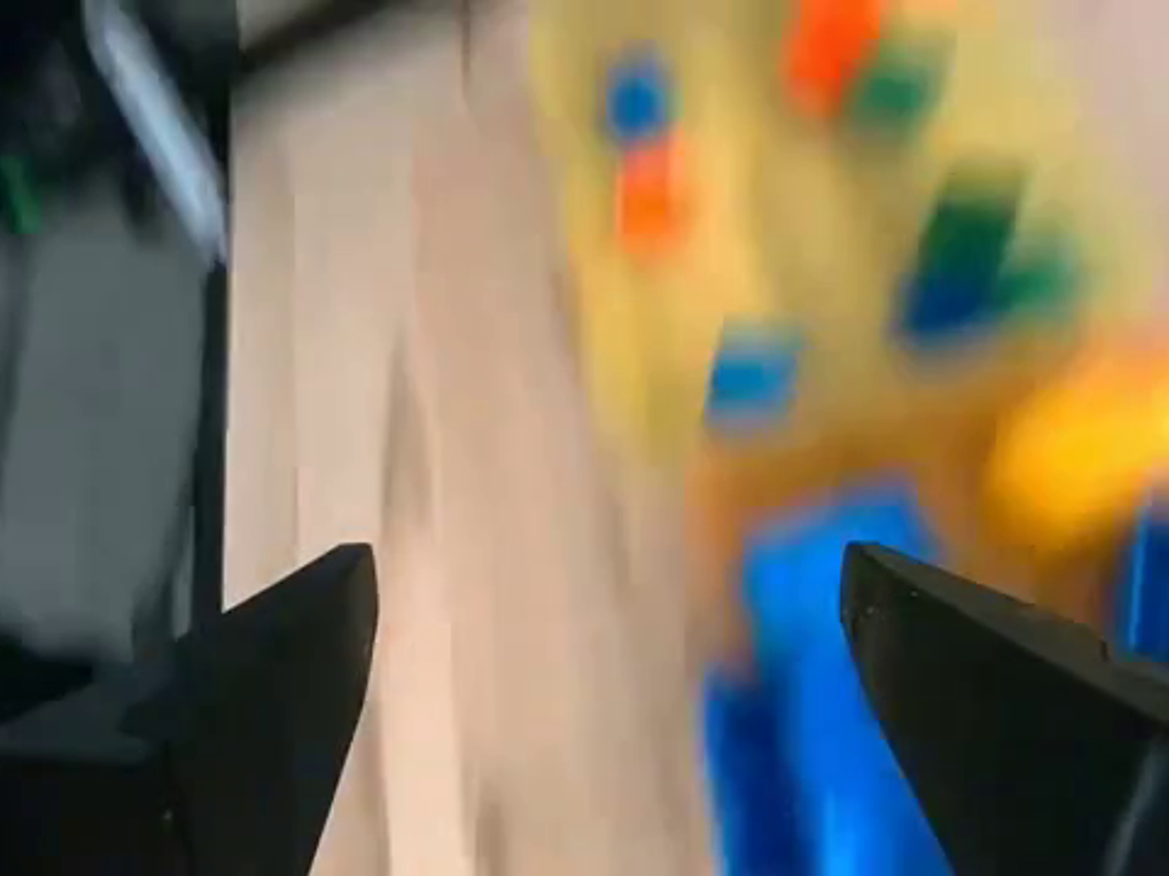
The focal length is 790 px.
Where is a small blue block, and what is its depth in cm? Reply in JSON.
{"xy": [639, 76], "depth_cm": 43.8}
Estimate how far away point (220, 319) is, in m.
0.513
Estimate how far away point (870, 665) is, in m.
0.098
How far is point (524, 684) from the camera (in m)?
0.340
